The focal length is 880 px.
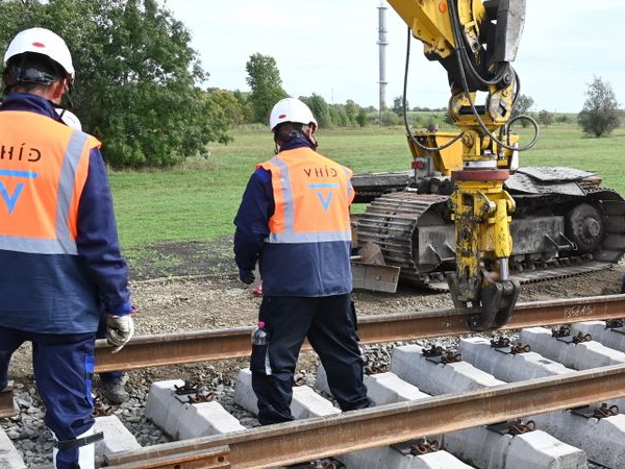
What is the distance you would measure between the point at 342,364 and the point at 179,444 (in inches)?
47.1

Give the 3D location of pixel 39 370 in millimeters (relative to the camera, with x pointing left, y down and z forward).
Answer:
(1077, 544, 3719)

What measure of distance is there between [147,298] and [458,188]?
14.2 ft

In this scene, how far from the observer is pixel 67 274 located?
143 inches

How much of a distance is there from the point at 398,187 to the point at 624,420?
6.45 m

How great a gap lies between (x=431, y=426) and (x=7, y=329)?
83.4 inches

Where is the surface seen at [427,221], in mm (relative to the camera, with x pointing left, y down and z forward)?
(-1291, -146, 9784)

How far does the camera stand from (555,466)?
4.32 meters

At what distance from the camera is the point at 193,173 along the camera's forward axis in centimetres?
3116

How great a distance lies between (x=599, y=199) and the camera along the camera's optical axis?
1156 centimetres

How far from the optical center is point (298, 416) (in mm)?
5208

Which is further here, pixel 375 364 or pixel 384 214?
pixel 384 214

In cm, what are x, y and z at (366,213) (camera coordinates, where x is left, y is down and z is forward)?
(-63, -25, 1026)

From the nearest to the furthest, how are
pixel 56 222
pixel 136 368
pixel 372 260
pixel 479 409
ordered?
pixel 56 222 → pixel 479 409 → pixel 136 368 → pixel 372 260

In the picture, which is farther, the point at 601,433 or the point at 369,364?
the point at 369,364

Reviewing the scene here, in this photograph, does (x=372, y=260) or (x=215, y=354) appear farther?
(x=372, y=260)

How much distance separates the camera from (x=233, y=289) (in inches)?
392

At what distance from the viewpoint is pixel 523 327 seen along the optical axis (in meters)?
6.89

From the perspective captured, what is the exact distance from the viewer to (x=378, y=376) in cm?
567

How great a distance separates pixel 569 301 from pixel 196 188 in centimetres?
1904

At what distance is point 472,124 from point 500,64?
59 cm

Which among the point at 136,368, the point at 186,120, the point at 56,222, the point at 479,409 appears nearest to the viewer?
the point at 56,222

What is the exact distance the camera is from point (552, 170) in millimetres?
11138
